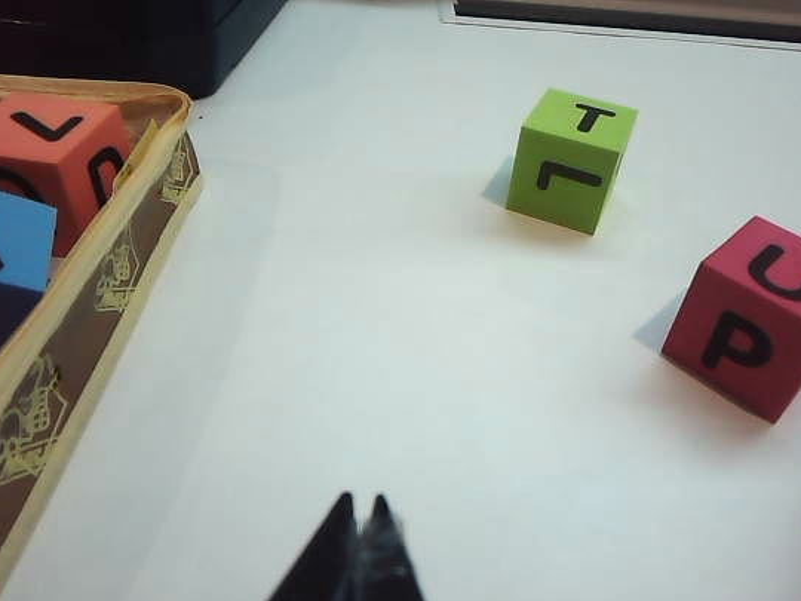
Q: How far to go forward till I'm level with the red block seen at (769, 316) in m?
A: Approx. 0.14 metres.
Q: Looking at the image, how far left or right of the fingertips is the lime green block seen at (573, 161) in m?
A: Right by 0.08 metres.
Q: Where does the red block seen at (769, 316) sit laterally compared with the fingertips in m?
A: Right by 0.13 metres.
